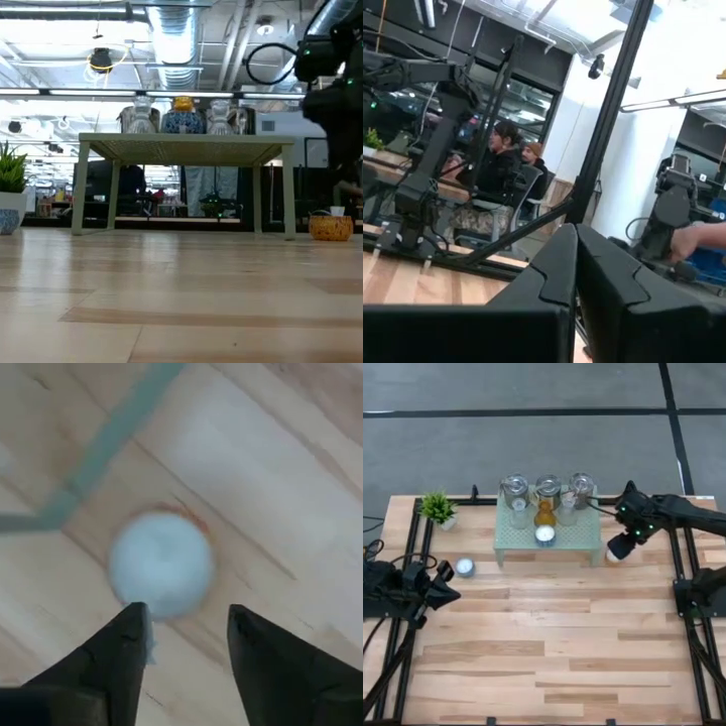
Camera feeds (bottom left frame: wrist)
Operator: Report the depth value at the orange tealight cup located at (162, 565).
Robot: 7.2 in.
